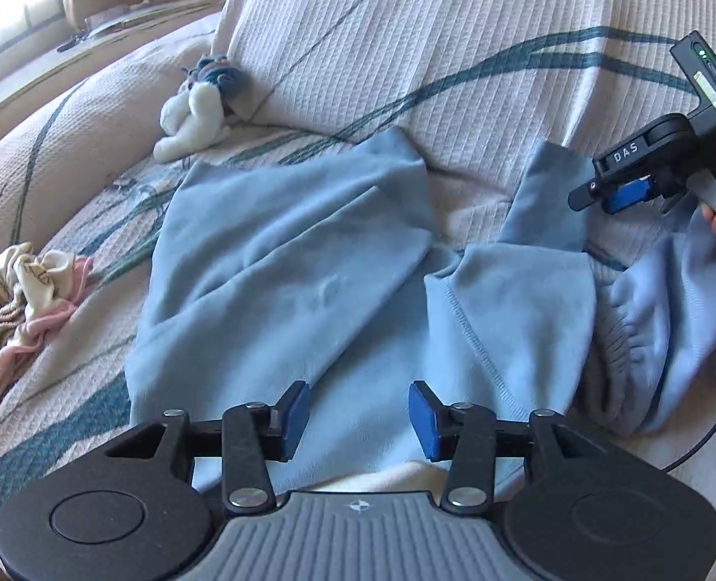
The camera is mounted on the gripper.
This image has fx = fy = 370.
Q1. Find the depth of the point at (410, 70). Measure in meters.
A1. 0.332 meters.

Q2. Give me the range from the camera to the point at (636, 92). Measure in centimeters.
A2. 24.3 centimeters.

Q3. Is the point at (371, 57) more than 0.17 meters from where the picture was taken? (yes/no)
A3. Yes.

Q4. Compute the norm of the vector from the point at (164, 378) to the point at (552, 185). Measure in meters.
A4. 0.344 meters.

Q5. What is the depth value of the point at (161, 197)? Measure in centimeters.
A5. 35.0 centimeters.

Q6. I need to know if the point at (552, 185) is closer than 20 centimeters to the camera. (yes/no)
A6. No.

